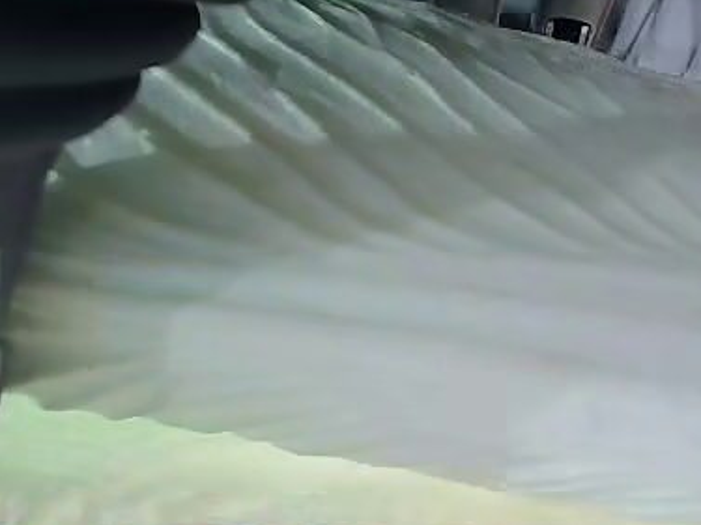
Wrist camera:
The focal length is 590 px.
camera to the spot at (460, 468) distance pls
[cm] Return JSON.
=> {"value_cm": 10.2}
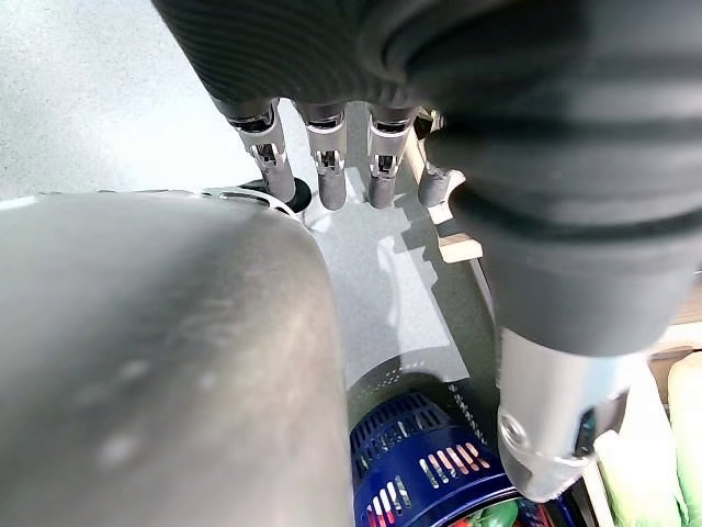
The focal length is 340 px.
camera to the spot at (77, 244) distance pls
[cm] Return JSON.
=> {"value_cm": 12.0}
